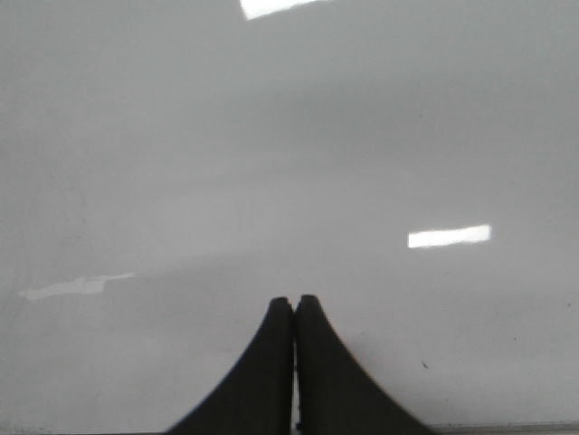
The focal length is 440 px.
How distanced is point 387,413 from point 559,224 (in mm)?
147

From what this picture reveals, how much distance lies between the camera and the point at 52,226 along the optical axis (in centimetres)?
21.7

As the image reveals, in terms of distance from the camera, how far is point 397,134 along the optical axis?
186 mm

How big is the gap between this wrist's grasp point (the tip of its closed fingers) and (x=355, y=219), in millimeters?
83

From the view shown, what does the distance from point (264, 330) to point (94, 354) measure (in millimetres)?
159

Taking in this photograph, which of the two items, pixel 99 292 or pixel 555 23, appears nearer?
pixel 555 23

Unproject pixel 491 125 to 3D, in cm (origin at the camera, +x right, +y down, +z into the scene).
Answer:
(8.0, -3.3, 17.9)

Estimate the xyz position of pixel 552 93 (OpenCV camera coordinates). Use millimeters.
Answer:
(101, -44, 174)

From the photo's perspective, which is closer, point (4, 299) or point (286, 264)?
point (286, 264)

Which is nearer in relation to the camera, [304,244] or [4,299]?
[304,244]

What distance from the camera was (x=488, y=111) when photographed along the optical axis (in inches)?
7.04

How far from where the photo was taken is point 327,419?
0.064 metres

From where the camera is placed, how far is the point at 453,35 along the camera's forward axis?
0.179 meters

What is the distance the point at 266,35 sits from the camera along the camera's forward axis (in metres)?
0.194

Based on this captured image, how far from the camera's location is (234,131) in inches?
7.83

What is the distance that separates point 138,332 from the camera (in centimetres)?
21.2

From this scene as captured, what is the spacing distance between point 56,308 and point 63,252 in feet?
0.092

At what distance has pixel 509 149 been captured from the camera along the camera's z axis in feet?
0.585

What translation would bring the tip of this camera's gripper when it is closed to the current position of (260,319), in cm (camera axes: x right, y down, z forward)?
(-1.6, 1.9, 8.5)

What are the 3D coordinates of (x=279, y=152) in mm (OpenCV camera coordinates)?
(-6, -25, 196)

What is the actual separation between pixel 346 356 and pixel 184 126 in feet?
0.489

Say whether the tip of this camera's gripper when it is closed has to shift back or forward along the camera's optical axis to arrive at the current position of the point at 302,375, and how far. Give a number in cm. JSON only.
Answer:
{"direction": "back", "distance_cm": 3.7}

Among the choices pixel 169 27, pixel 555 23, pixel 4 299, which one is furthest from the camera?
pixel 4 299

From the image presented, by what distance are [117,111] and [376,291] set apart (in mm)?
145

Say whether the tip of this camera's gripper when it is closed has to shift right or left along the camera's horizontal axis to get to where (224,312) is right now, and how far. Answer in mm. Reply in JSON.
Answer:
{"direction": "left", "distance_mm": 32}

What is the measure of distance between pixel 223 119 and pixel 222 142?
0.011 m

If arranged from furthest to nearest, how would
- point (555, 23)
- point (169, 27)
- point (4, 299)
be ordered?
point (4, 299) → point (169, 27) → point (555, 23)
